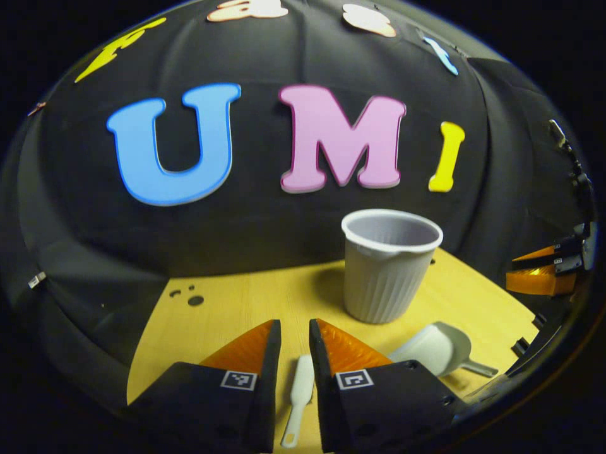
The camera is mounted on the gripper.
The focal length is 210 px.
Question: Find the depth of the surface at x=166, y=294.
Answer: 50.4 centimeters

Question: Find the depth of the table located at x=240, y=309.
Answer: 48.2 centimeters

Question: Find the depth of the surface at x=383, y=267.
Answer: 34.4 centimeters

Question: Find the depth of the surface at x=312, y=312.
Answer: 47.6 centimeters

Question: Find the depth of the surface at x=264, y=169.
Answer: 44.8 centimeters

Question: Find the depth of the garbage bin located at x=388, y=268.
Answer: 33.9 centimeters

